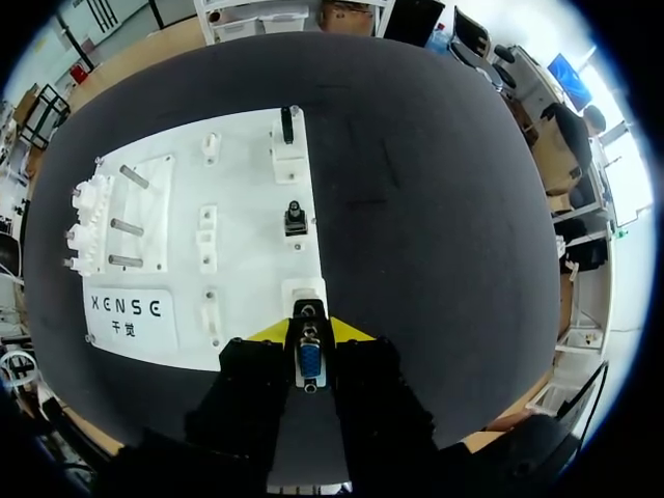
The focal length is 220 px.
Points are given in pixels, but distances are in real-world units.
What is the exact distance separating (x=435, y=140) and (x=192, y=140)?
0.280 metres

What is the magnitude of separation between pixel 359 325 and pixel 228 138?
21.7cm

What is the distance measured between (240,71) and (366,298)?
0.322m

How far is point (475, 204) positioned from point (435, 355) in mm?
178

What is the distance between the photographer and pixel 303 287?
143 millimetres

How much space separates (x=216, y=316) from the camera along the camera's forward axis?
16.1cm

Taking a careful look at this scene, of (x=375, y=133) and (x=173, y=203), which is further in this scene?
(x=375, y=133)

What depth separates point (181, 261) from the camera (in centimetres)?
16.6

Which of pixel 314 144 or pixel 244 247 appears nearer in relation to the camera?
pixel 244 247

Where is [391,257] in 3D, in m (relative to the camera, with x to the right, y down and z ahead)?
(0.066, 0.014, 0.193)

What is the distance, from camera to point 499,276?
0.203 meters

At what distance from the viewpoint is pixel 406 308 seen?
0.187m

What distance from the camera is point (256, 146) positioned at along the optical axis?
0.190m

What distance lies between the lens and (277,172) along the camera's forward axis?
18.0 centimetres

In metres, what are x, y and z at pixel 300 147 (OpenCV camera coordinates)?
(-0.016, -0.079, 0.172)

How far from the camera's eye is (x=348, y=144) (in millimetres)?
208

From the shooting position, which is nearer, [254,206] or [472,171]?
[254,206]
